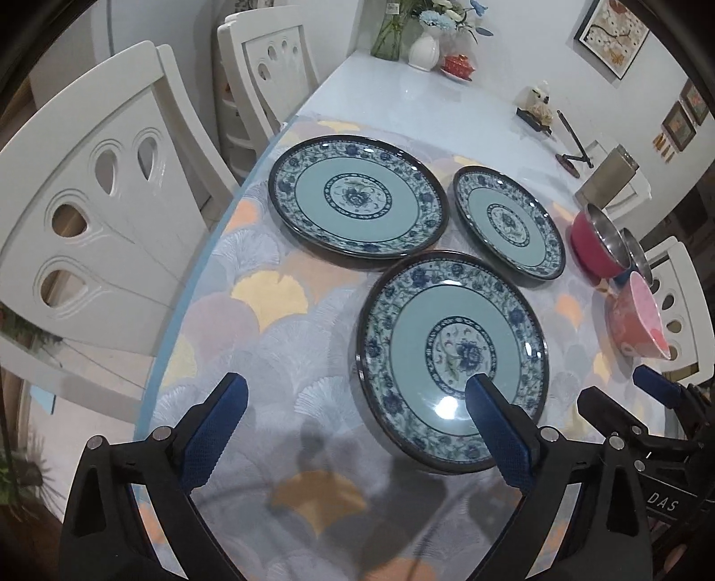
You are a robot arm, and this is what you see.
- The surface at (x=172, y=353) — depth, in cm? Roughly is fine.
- Around 15 cm.
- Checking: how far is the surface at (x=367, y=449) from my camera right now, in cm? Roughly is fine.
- 15 cm.
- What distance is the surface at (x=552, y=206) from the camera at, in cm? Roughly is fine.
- Maybe 34 cm.
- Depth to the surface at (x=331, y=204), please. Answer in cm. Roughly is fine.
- Looks like 23 cm.
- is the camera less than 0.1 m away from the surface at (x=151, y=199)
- no
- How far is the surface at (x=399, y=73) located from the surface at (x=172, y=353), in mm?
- Best guess: 747 mm.
